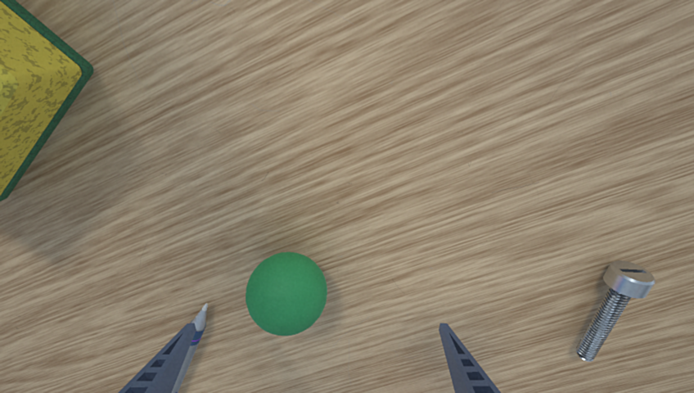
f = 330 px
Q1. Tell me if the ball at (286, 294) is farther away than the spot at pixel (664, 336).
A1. nope

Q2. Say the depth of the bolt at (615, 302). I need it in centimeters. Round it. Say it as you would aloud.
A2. eighteen centimetres

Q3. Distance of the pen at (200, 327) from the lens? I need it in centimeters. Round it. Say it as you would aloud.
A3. nineteen centimetres

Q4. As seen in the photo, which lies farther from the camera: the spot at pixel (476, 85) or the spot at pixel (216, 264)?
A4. the spot at pixel (216, 264)

